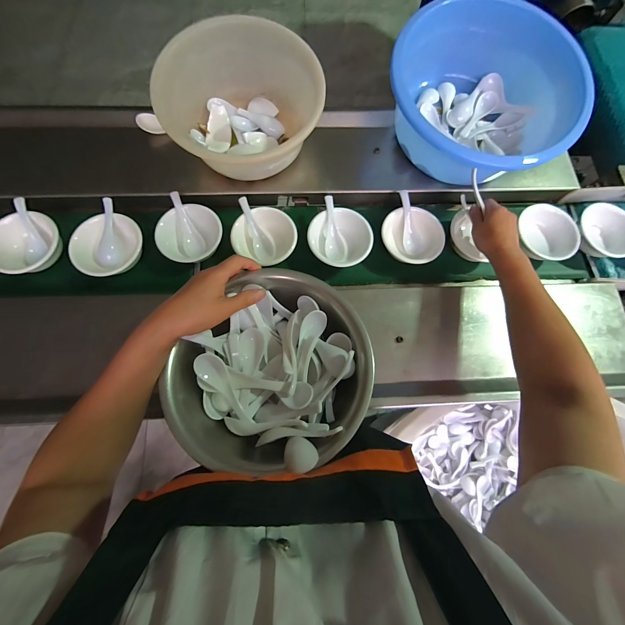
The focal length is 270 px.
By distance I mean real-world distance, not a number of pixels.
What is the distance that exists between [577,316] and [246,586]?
0.65 metres

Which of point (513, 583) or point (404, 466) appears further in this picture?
point (404, 466)

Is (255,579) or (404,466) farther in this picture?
(404,466)

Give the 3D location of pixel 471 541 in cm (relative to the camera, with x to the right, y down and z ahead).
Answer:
(10.7, 15.4, 18.5)

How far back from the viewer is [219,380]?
0.36 meters

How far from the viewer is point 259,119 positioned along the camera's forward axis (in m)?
0.52

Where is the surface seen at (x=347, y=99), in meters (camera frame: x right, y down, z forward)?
(0.256, -1.566, 2.017)

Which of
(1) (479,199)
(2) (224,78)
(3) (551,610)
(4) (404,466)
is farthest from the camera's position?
(2) (224,78)

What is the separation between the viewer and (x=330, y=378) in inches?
14.47

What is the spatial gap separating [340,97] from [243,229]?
211.8 cm

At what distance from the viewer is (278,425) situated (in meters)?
0.34

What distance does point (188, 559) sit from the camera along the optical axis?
0.18 metres

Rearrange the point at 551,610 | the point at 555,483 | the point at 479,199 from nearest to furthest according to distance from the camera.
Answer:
the point at 551,610, the point at 555,483, the point at 479,199

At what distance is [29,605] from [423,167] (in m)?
0.70

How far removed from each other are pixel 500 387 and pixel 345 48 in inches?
96.25

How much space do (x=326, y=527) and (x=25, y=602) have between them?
19.3 centimetres

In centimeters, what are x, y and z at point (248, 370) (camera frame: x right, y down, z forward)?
(-8.8, 7.9, 37.8)

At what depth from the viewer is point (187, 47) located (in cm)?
44.4

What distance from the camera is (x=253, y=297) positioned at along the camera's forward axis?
0.34m

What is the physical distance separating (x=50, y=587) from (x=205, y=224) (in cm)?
46.1

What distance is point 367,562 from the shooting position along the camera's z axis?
0.19m

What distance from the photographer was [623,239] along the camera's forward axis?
523 mm

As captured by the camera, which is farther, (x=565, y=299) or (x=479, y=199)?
(x=565, y=299)
